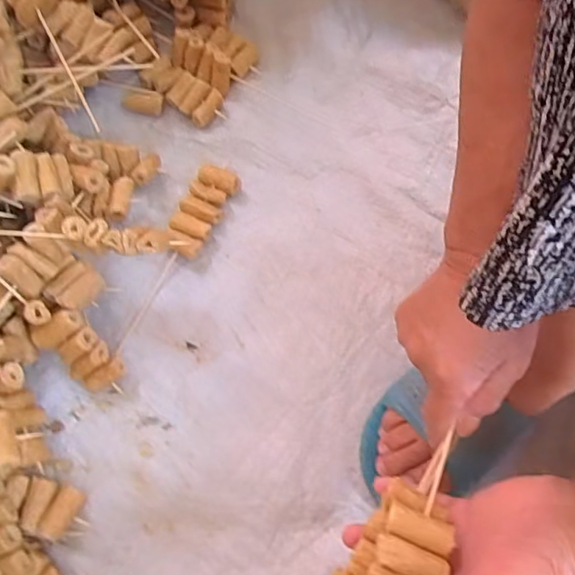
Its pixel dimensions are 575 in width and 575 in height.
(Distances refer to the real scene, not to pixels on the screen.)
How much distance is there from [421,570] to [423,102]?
439 mm

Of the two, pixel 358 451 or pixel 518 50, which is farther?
pixel 358 451

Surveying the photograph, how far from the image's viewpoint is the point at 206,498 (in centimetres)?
41.6

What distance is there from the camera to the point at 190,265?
50.2 cm

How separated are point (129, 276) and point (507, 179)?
33.5 cm

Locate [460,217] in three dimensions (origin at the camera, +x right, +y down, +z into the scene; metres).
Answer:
(0.107, -0.043, 0.328)

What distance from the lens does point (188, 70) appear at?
56.9cm

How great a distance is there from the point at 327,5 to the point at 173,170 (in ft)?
0.845

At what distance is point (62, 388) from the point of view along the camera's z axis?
0.455 metres

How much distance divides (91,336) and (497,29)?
35.7 cm

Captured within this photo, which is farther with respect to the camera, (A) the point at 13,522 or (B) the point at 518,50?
(A) the point at 13,522

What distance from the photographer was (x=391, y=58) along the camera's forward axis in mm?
559

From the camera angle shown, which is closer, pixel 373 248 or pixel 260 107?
pixel 373 248

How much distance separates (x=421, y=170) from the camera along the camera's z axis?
0.537 meters

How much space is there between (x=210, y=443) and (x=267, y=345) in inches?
3.75

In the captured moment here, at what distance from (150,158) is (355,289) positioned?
0.777 feet

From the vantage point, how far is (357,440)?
1.443 feet

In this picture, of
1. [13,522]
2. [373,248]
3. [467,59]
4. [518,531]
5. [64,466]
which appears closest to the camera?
[518,531]

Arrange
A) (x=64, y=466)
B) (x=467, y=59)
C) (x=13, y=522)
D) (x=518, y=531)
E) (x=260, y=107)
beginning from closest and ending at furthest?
(x=518, y=531) → (x=467, y=59) → (x=13, y=522) → (x=64, y=466) → (x=260, y=107)

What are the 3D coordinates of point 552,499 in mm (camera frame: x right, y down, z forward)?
(138, 110, 275)

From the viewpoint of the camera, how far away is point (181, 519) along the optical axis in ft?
1.352

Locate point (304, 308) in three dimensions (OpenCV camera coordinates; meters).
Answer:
(0.015, 0.019, 0.482)

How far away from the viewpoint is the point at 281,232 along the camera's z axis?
51.3cm
